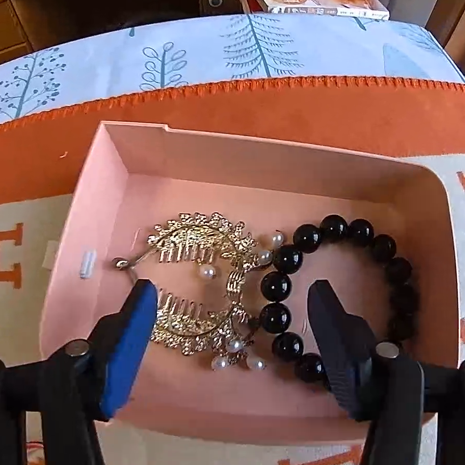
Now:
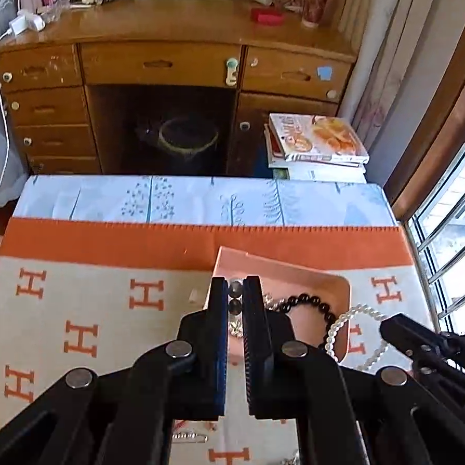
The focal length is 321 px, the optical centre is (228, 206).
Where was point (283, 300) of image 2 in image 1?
[282, 237]
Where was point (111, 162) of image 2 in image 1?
hidden
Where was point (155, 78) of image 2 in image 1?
out of view
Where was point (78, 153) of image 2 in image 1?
hidden
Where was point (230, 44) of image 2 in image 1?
out of view
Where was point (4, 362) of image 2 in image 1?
out of view
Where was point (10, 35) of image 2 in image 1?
out of view
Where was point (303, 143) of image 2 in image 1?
out of view
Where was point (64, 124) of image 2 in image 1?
out of view
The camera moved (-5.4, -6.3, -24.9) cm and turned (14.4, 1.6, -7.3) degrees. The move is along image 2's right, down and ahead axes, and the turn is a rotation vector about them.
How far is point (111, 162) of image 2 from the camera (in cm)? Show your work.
Match in image 1: hidden, so can't triangulate
Depth ≈ 124.4 cm
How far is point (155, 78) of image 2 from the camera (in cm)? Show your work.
Match in image 1: out of view, so can't triangulate
Depth ≈ 90.2 cm
